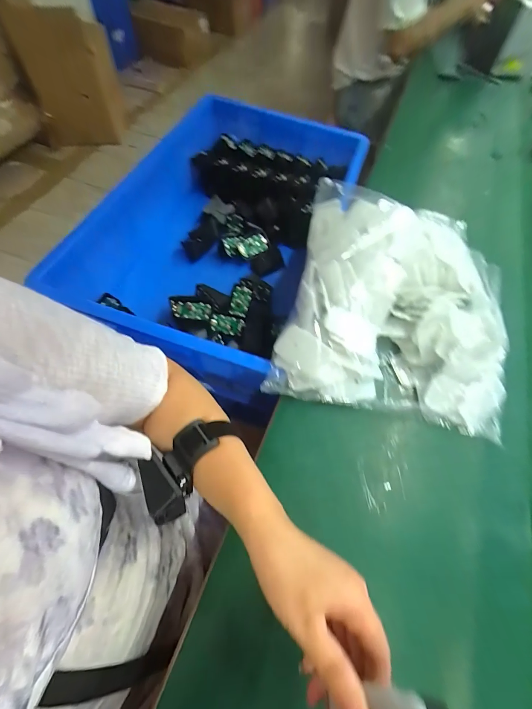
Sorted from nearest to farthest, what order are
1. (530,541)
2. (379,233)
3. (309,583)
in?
1. (309,583)
2. (530,541)
3. (379,233)

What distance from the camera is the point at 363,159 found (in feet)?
2.122

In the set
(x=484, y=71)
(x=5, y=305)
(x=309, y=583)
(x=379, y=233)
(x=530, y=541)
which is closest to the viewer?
(x=5, y=305)

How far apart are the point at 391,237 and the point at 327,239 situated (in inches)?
3.31

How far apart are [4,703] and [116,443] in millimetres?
141

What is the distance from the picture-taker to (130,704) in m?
0.323

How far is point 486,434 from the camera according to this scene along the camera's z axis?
14.42 inches

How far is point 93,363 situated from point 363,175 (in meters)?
0.670

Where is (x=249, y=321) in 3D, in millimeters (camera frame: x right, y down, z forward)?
(-30, -62, 568)

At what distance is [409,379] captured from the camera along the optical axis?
0.411 metres

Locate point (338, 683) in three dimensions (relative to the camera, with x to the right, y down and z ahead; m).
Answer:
(0.043, 0.198, 0.186)

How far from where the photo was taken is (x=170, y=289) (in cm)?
64.1

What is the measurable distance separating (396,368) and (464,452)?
125 mm

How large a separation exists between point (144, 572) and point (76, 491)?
0.541 ft

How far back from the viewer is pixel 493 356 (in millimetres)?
375

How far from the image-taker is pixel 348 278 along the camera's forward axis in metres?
0.396

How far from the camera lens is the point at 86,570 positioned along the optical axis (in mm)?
217

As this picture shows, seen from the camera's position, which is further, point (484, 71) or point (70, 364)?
point (484, 71)

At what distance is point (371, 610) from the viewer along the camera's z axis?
207 mm

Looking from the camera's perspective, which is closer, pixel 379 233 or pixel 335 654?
pixel 335 654

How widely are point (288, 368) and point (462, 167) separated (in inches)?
25.55

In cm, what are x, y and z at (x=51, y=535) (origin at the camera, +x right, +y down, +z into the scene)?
(-13.4, 11.3, 19.1)

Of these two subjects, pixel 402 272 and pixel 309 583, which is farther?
pixel 402 272
